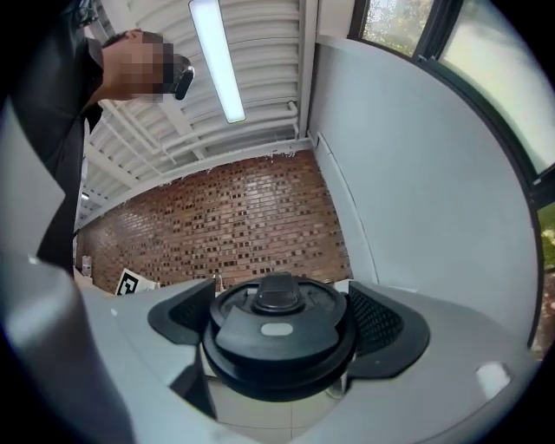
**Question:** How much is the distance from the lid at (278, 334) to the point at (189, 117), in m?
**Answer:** Approx. 2.23 m.

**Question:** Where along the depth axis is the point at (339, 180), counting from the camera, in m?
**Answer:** Approx. 1.21 m.

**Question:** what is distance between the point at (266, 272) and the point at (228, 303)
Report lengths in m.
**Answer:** Approx. 1.29 m.

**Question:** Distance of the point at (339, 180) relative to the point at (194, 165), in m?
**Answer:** Approx. 1.91 m.

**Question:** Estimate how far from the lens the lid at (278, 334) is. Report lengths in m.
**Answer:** Approx. 0.05 m.

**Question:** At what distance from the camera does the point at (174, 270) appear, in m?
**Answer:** Approx. 1.28 m.

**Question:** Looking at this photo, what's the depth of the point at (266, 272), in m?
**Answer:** Approx. 1.26 m.

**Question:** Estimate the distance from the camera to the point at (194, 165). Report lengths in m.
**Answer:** Approx. 1.62 m.

